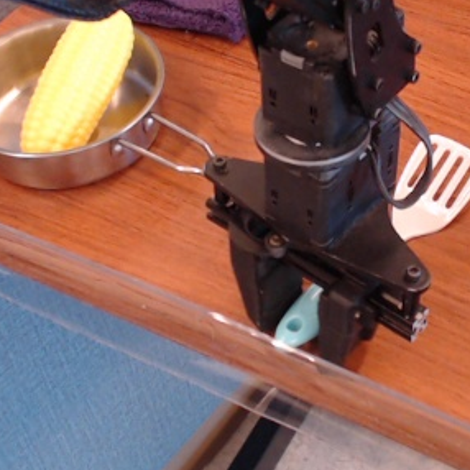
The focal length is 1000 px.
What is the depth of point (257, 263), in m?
0.384
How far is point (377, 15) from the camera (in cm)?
29.9
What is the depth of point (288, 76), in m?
0.316
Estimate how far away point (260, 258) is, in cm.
38.2
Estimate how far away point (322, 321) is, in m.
0.372
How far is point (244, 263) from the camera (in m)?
0.385
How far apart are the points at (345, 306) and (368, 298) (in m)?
0.010
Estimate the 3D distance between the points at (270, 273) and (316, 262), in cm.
3.1
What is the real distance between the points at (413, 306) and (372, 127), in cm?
6.6
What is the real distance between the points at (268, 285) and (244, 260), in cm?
2.1
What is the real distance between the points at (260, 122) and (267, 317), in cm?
10.8
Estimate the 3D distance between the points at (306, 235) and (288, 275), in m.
0.060
